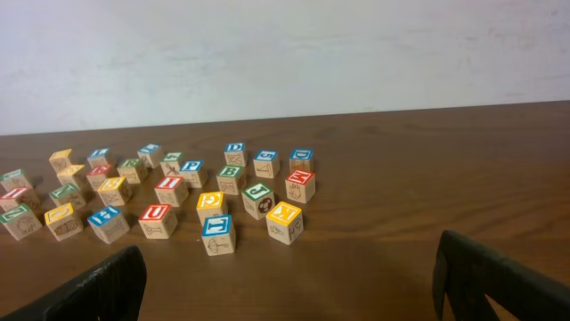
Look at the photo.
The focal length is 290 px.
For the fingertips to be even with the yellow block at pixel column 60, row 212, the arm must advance 22.9 cm.
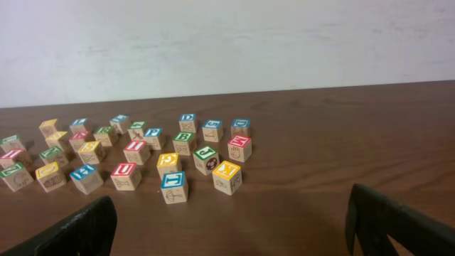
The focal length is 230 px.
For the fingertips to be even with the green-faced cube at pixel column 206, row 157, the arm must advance 22.7 cm.
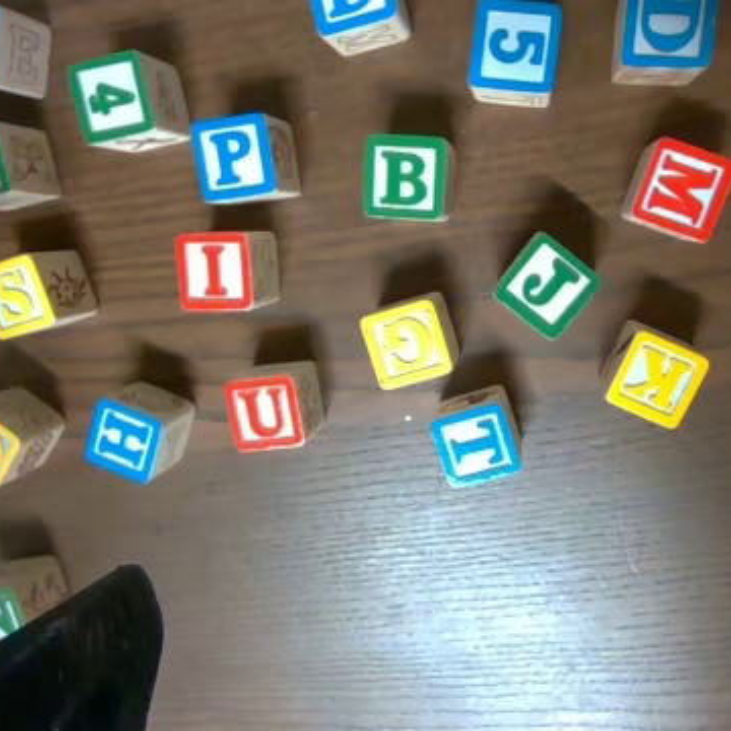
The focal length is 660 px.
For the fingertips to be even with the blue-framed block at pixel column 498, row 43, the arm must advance 18.6 cm.
